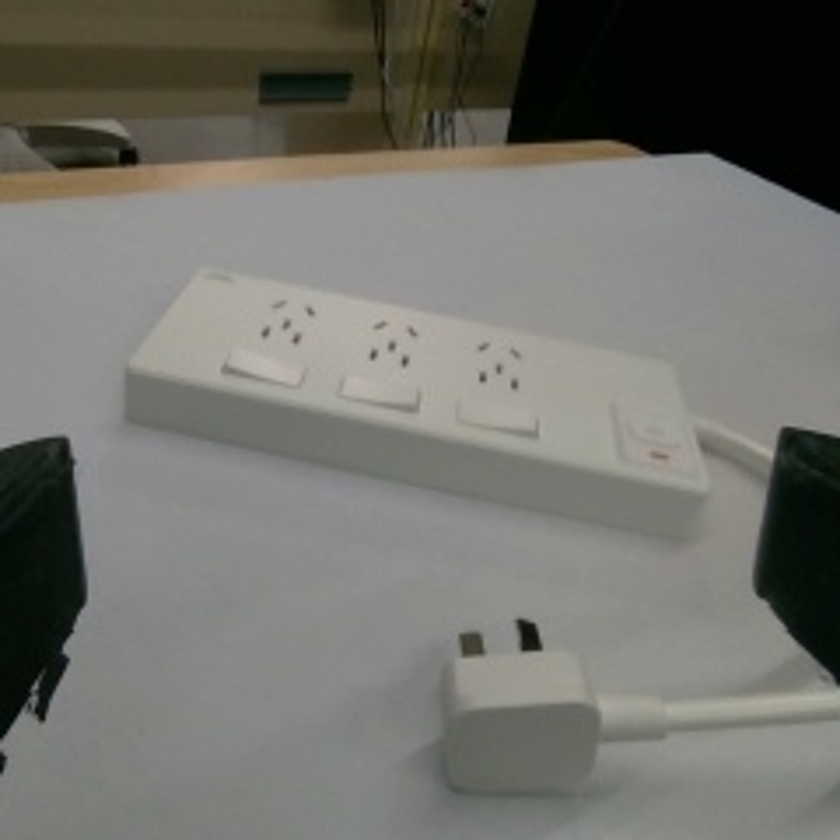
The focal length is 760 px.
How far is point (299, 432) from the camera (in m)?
0.274
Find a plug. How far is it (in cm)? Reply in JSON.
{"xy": [516, 708], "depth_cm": 17.3}
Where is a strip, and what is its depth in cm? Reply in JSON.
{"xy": [421, 393], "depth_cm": 28.4}
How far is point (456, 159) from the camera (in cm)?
65.4
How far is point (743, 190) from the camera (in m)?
0.628
